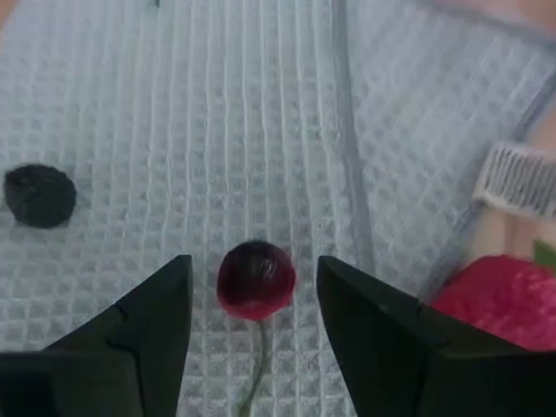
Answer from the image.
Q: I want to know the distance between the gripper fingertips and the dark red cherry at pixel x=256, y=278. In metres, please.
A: 0.003 meters
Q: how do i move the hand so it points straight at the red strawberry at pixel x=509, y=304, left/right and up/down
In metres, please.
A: 0.065 meters to the right / 0.004 meters down
